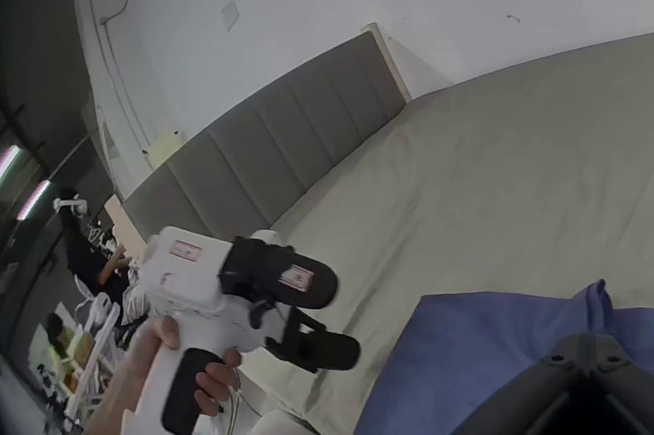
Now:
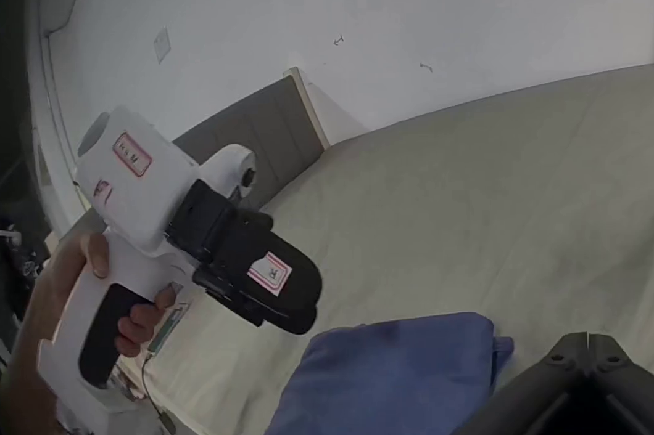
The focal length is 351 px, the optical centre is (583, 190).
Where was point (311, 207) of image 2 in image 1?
[398, 160]
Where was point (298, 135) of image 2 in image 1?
[380, 88]
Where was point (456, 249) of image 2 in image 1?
[573, 200]
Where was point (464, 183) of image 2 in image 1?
[571, 132]
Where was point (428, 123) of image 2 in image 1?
[518, 74]
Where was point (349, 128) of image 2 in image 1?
[433, 81]
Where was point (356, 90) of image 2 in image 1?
[439, 44]
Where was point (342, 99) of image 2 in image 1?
[424, 53]
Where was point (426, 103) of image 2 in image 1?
[513, 56]
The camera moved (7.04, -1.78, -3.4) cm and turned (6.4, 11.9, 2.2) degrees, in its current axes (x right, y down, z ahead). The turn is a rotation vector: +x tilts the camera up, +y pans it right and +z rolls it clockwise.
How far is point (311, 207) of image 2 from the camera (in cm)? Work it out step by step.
Match in image 1: (398, 160)
Lens distortion: too large to triangulate
Estimated depth ≈ 69.1 cm
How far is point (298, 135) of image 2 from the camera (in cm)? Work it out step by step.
Match in image 1: (380, 88)
Lens distortion: too large to triangulate
Estimated depth ≈ 108.5 cm
